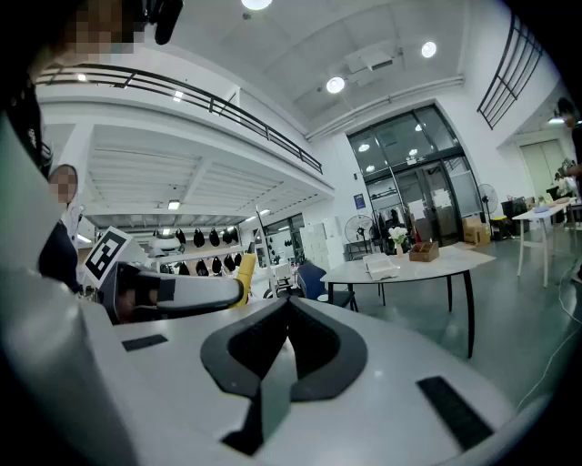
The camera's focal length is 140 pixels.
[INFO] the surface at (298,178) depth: 285.1 cm
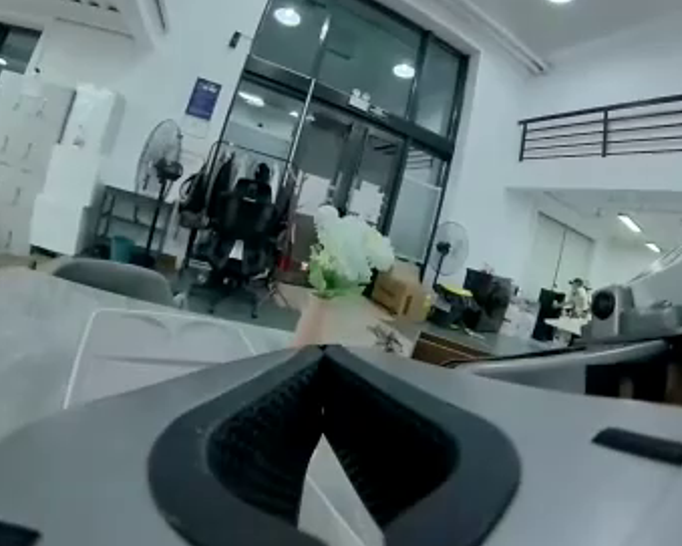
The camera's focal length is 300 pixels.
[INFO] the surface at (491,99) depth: 440.9 cm
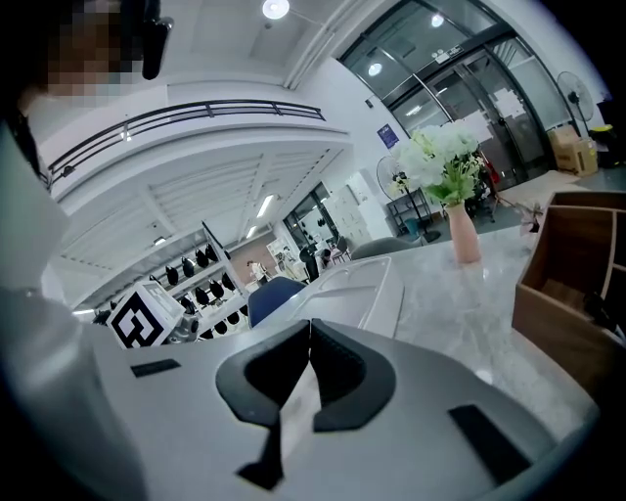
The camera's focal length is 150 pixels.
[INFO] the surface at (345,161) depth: 333.9 cm
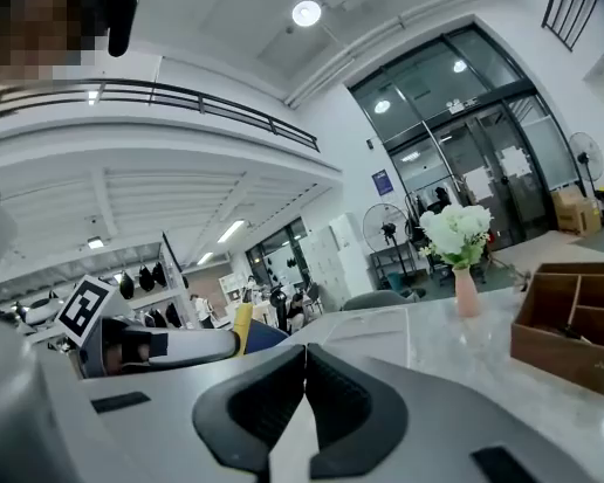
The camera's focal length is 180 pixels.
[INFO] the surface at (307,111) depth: 406.5 cm
